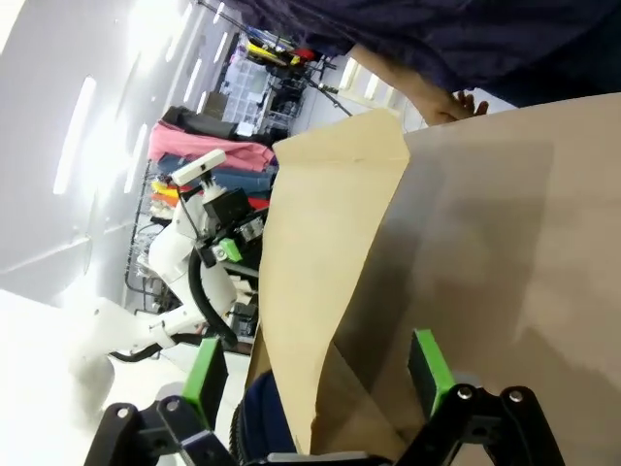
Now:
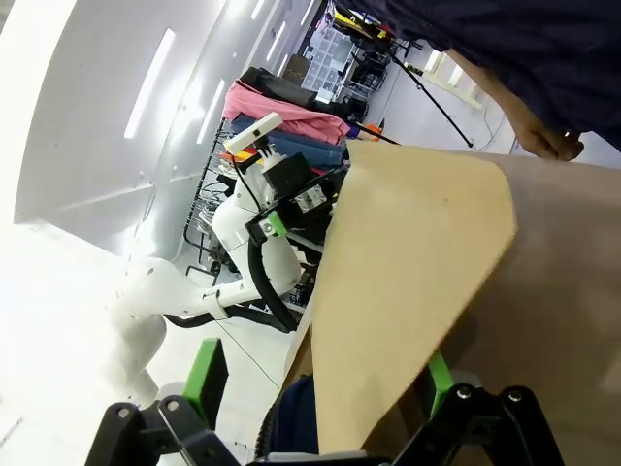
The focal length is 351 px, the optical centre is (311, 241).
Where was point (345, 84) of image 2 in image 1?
[265, 115]
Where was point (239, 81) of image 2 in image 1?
[161, 121]
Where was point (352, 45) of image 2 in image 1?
[268, 74]
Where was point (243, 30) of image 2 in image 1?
[160, 72]
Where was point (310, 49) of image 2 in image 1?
[227, 84]
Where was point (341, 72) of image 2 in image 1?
[259, 103]
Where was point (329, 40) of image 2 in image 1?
[244, 73]
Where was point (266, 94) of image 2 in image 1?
[188, 131]
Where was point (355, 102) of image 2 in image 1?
[277, 131]
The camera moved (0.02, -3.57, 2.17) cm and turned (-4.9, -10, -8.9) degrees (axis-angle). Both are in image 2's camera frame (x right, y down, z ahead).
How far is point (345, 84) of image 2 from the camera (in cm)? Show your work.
Match in image 1: (265, 115)
Lens distortion: too large to triangulate
Estimated depth: about 579.2 cm
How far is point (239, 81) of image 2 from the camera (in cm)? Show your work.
Match in image 1: (161, 121)
Lens distortion: too large to triangulate
Estimated depth: about 178.7 cm
